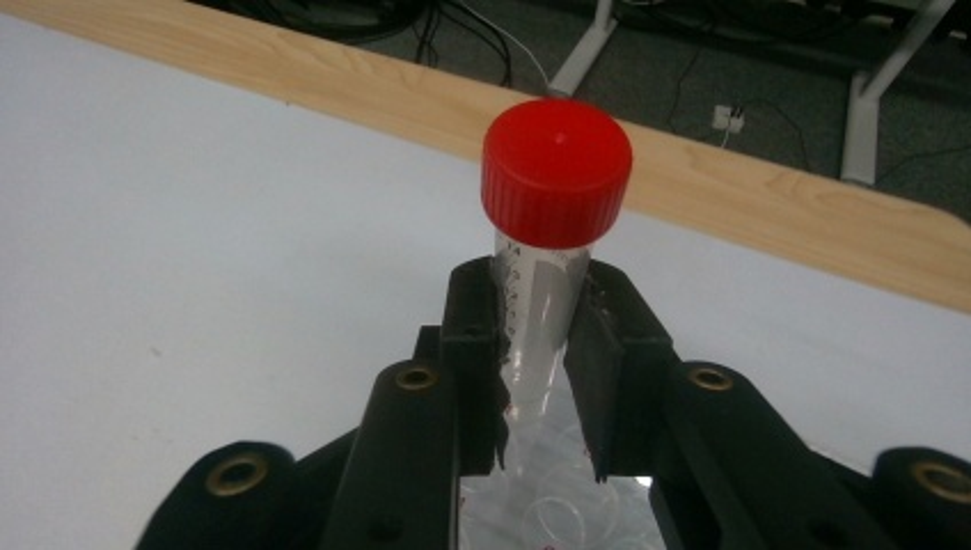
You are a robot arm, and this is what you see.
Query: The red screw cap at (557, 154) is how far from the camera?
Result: I'd say 5.5 cm.
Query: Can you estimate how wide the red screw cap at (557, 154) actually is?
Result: Something like 1.6 cm.
